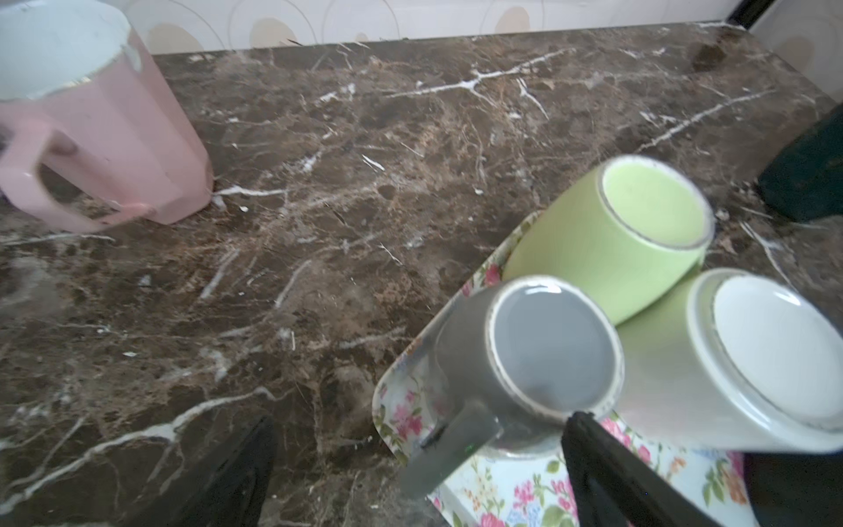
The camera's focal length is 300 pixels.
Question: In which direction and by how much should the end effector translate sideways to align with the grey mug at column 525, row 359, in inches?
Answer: right by 1.6 in

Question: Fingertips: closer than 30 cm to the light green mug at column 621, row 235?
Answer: yes

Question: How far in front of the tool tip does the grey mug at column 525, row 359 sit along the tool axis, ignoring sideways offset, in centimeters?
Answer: roughly 2.0 cm

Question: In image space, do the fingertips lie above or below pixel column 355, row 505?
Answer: above

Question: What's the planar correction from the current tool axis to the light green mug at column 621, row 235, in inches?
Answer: right by 3.8 in, then up by 1.5 in

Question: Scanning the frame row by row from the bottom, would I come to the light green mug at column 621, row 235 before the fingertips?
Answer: no

